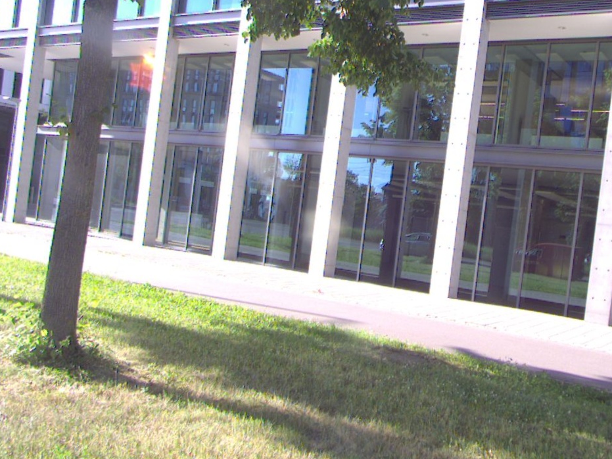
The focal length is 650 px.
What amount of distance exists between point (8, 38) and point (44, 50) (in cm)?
222

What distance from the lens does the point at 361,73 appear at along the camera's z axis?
663 centimetres

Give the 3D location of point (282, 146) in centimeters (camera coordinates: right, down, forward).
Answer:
(-68, -254, 2110)

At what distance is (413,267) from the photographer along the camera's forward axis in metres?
29.4

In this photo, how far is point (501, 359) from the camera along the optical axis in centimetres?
849

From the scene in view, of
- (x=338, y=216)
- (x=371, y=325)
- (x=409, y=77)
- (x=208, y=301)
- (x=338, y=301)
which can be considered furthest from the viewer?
(x=338, y=216)

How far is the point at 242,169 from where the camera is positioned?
1998 cm

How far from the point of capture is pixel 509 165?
16427 mm

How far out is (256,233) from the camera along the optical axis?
3957 cm

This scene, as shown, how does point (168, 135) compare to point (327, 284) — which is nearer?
point (327, 284)

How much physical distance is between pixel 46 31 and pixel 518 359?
24.0 m

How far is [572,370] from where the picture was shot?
323 inches

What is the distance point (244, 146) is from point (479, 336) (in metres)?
11.4

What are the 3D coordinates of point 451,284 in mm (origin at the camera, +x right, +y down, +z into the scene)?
(3503, 1262, 15194)

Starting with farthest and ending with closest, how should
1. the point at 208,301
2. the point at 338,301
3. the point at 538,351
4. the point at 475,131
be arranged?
the point at 475,131, the point at 338,301, the point at 208,301, the point at 538,351

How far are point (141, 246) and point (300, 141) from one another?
6276mm

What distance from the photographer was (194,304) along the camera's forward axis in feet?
36.5

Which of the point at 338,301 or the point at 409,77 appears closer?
the point at 409,77

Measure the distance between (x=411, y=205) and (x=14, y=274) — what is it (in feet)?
34.1

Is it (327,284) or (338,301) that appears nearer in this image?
(338,301)

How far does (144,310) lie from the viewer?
9.00m

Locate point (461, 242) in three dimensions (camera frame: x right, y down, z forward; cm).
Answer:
(375, 29, 1530)

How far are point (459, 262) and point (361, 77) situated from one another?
9483 mm
